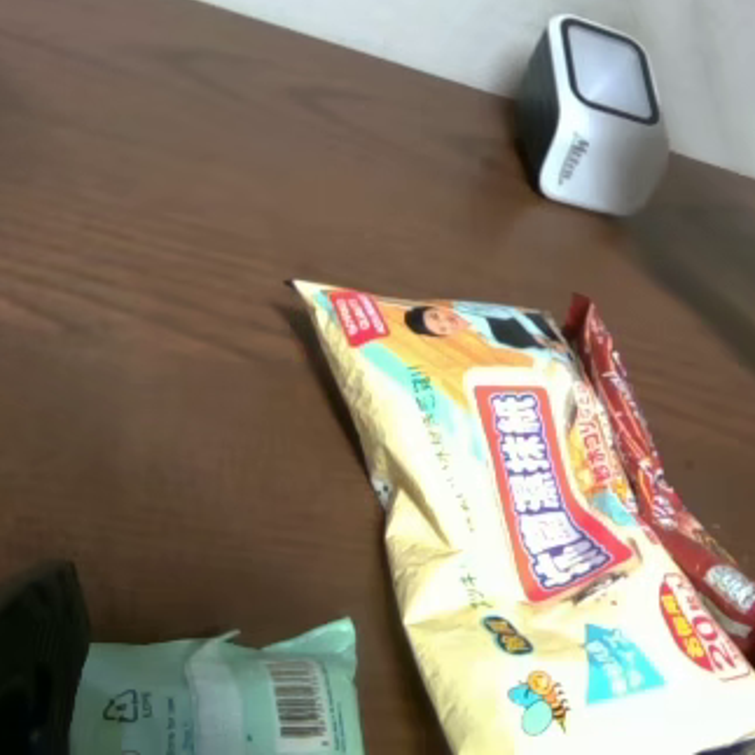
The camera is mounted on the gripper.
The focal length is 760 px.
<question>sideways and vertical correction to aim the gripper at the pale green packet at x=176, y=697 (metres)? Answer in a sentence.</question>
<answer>Aiming the tool tip at the pale green packet at x=176, y=697 without moving forward requires 0.067 m to the left and 0.093 m down.</answer>
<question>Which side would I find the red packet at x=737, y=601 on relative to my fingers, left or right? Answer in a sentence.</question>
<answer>Relative to my fingers, the red packet at x=737, y=601 is on my right.</answer>
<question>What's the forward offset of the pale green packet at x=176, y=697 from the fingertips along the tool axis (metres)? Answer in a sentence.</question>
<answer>Measured along the approach axis, the fingertips are short of the pale green packet at x=176, y=697 by 0.059 m.</answer>
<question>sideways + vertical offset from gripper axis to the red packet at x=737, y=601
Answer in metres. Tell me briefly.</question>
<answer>Move 0.107 m to the right and 0.137 m down.</answer>
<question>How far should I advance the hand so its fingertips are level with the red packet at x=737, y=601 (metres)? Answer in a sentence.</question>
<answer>Only counting the approach direction, the red packet at x=737, y=601 is forward of the fingertip plane by 0.135 m.</answer>
